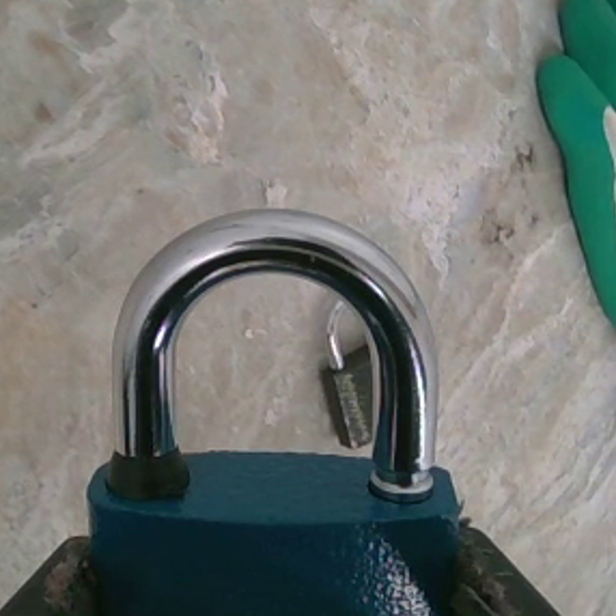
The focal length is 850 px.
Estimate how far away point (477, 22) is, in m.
0.310
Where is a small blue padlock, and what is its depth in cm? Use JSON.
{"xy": [274, 584], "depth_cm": 8.3}
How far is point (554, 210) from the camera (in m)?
0.348
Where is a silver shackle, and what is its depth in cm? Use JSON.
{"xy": [309, 246], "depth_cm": 8.0}
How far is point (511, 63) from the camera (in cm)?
32.3
